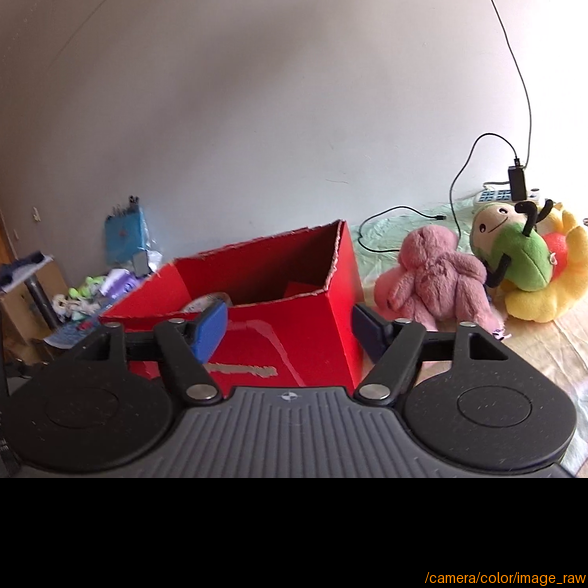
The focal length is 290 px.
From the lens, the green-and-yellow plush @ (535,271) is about 20.5 cm away.
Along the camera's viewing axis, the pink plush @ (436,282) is 24.7 cm out.
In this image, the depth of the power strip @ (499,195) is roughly 52.3 cm.
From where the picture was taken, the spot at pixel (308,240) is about 39.9 cm away.
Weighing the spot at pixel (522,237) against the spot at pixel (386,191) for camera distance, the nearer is the spot at pixel (522,237).
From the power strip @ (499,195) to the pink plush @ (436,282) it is 44.1 cm.
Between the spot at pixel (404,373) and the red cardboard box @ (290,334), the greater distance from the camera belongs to the red cardboard box @ (290,334).
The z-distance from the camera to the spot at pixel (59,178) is 107.2 cm.
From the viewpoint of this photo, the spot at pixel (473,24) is 49.5 cm away.
